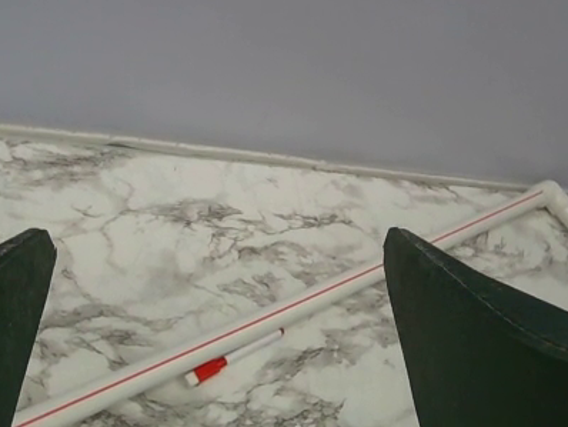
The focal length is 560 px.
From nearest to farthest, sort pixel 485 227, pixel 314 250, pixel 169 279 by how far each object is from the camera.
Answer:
pixel 169 279 → pixel 314 250 → pixel 485 227

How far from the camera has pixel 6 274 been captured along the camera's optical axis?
0.119 m

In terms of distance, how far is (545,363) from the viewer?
7.3cm

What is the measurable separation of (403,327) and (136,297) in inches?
17.03

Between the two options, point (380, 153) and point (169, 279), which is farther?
point (380, 153)

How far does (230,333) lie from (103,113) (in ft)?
0.899

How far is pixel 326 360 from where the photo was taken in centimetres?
57.6

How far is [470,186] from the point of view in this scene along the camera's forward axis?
32.35 inches

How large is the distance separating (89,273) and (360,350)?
0.939 ft

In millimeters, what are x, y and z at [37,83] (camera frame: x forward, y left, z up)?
(543, 250, 132)

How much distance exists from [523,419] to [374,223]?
632mm

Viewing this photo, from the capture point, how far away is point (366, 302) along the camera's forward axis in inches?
25.01

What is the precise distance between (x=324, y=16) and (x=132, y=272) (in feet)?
1.021

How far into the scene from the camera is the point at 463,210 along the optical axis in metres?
0.786

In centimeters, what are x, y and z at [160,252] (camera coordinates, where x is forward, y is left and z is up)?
(56.9, 12.6, -3.9)

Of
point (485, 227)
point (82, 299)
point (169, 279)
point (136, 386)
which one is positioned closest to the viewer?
point (136, 386)

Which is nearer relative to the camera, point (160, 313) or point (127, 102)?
point (160, 313)

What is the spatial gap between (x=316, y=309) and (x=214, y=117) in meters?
0.240

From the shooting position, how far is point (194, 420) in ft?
1.617

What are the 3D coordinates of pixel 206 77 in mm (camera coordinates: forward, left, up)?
(577, 82, 143)

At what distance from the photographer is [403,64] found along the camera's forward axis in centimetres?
60.9

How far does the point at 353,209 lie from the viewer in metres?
0.707
